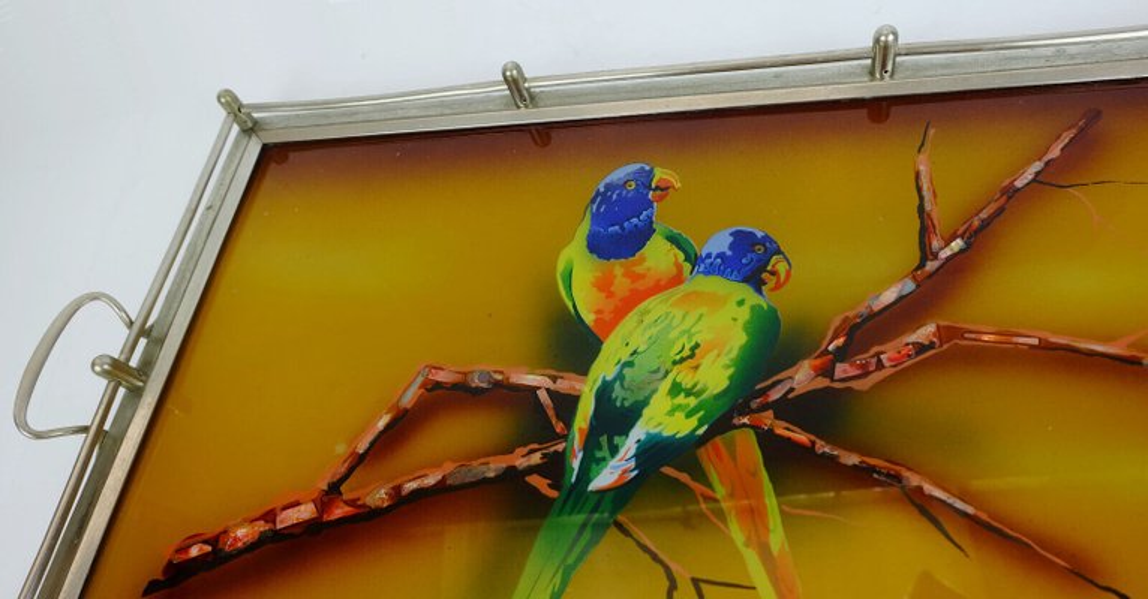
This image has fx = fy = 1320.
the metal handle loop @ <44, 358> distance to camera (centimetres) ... 70.4
